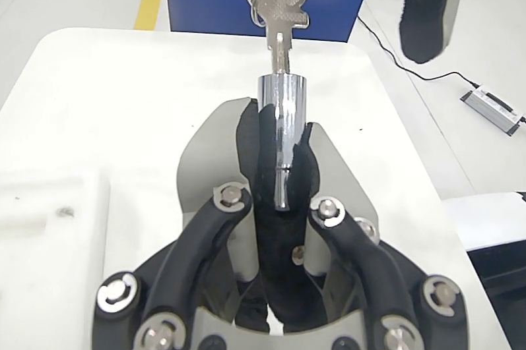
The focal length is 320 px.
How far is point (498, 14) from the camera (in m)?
2.383
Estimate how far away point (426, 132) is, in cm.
146.0
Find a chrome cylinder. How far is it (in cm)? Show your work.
Location: (283, 91)
Edges: (282, 72), (282, 209)
Apparent span = 209 - 72 = 137 px
Real span ~ 4.9 cm
Distance = focal length * real span / apparent span = 320 * 4.9 / 137 = 11.4 cm
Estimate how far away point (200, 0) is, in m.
0.621
